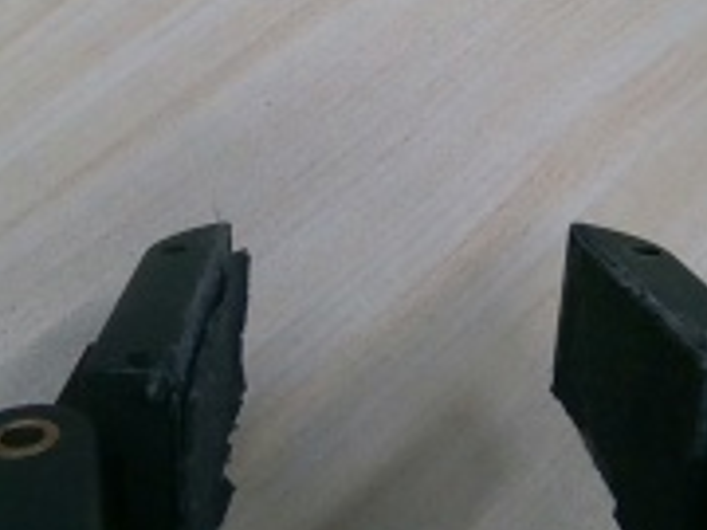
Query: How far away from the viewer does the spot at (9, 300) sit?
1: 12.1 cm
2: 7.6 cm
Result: 1
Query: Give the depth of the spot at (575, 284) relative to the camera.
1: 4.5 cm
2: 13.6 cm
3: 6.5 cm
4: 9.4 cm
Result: 4
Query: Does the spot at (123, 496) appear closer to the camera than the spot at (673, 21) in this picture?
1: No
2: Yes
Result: 2
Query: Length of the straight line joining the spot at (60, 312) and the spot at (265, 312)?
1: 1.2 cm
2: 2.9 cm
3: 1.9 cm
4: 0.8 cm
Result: 2
